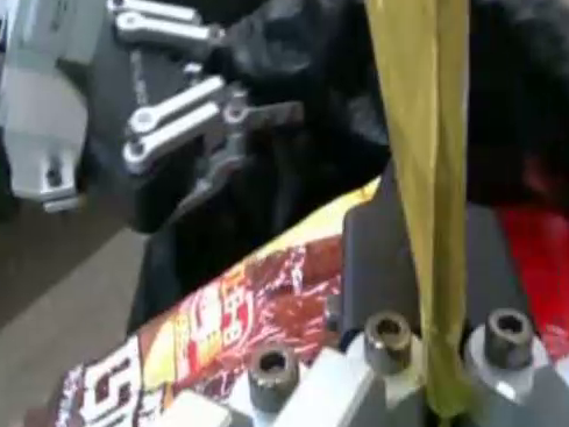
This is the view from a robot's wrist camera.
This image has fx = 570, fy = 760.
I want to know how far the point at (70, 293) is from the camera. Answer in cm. 88
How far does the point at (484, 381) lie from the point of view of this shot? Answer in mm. 88
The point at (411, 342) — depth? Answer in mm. 94
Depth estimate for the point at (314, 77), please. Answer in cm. 27
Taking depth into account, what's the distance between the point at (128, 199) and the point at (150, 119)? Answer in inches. 1
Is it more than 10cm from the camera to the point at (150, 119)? yes
